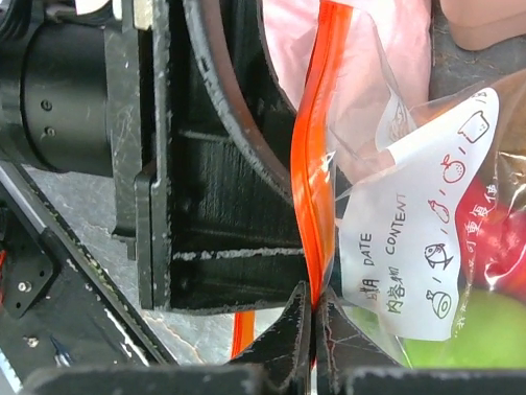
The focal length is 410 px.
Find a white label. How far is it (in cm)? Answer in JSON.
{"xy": [397, 237], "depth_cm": 13.7}
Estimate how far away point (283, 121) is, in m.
0.138
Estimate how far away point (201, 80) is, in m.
0.111
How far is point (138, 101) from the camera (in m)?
0.125
